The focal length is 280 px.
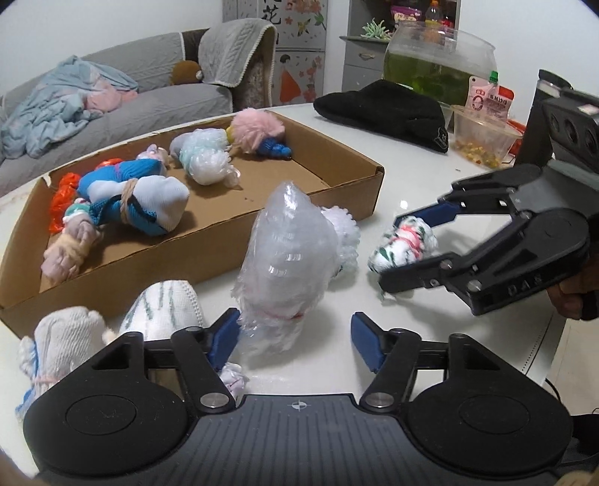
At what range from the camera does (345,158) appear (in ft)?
0.83

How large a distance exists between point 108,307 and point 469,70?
27.33 inches

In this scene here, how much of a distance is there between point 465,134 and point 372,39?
117.2 cm

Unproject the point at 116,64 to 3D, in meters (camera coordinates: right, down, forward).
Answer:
(-1.009, -1.043, 1.044)

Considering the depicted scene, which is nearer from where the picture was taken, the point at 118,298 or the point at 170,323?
the point at 170,323

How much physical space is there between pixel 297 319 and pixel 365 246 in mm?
109

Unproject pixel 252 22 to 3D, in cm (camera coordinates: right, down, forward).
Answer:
(-20.3, -100.3, 90.7)

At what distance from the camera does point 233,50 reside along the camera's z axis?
0.95m

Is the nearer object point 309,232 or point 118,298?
point 309,232

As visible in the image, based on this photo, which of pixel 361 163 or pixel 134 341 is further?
pixel 361 163

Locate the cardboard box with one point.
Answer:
(240, 247)

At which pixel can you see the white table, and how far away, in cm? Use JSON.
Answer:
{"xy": [430, 180], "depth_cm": 32.0}

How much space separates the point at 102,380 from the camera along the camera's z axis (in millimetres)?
55

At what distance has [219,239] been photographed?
0.17 m

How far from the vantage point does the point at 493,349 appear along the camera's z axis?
0.485 ft

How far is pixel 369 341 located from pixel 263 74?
1.36 metres

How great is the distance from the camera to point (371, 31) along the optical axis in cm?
110.7

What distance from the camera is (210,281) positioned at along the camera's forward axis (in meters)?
0.19

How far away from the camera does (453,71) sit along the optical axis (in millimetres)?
436
